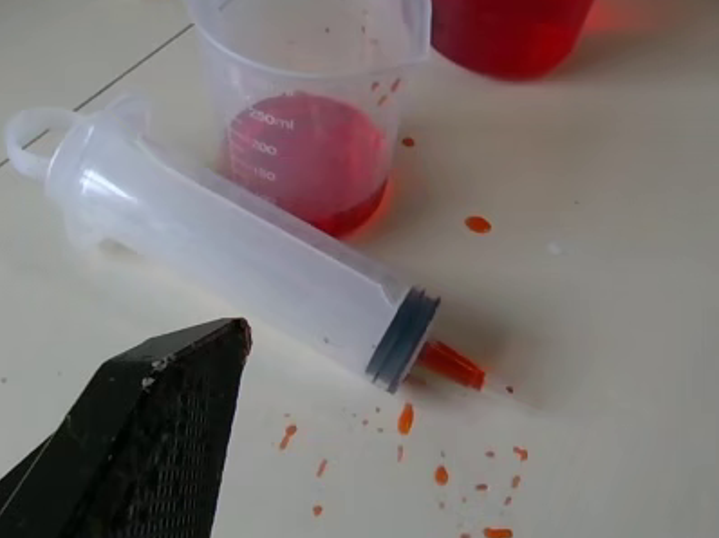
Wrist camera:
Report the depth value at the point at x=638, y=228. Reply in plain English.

Measured from the camera, the point at x=638, y=228 is 0.293 m away.

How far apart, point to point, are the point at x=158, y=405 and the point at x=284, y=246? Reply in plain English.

Measured point to point, the point at x=158, y=405 and the point at x=284, y=246 are 0.164 m apart.

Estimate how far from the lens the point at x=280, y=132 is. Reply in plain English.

The distance from the camera to the point at x=280, y=132 comes out to 0.242 m.

